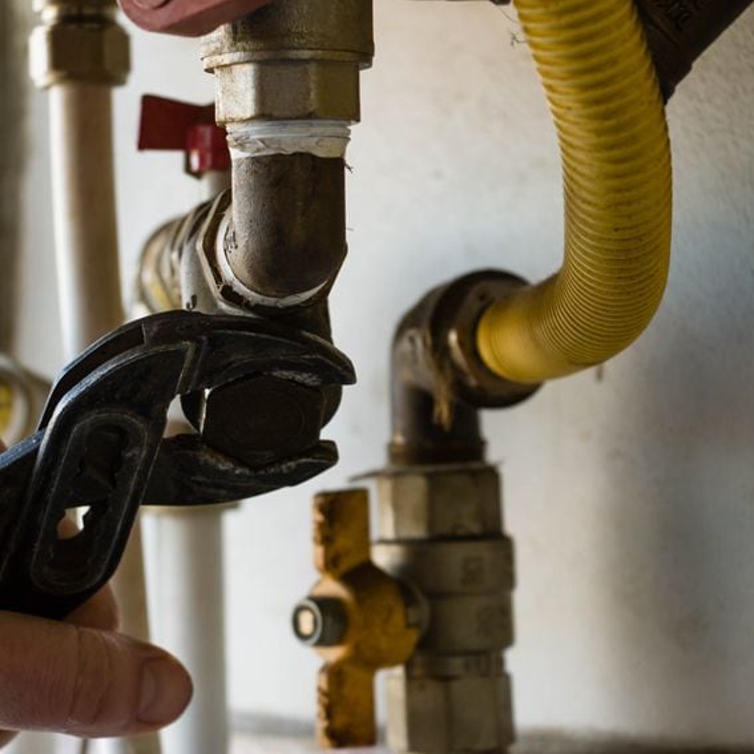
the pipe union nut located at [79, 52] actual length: 0.029 m
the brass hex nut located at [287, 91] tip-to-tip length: 0.030 m
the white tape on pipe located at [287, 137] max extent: 0.025 m
